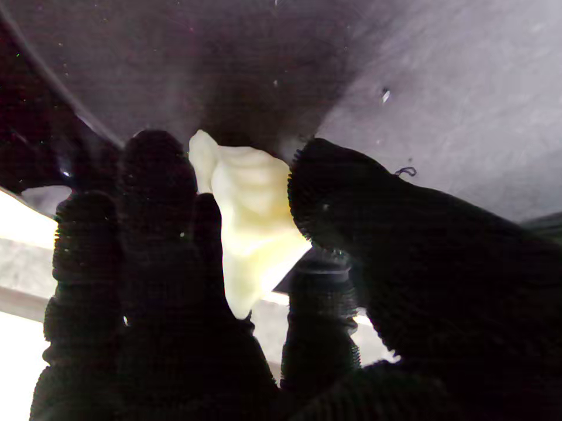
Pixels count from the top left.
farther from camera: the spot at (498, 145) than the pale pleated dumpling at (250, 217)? No.
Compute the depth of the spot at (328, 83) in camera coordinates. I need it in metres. 0.081 m.
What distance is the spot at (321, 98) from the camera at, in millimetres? 85 mm.
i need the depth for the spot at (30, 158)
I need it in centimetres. 9.9 cm.
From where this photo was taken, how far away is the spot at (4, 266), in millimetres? 307 mm.
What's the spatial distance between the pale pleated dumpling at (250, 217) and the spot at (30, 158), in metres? 0.078 m.
